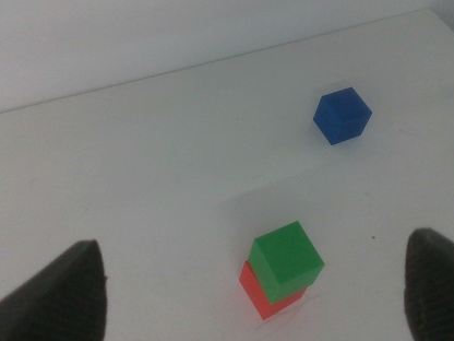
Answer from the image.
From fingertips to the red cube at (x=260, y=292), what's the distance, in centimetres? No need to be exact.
40
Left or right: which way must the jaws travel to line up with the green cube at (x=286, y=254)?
right
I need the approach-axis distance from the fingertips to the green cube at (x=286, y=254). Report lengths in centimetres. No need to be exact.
29
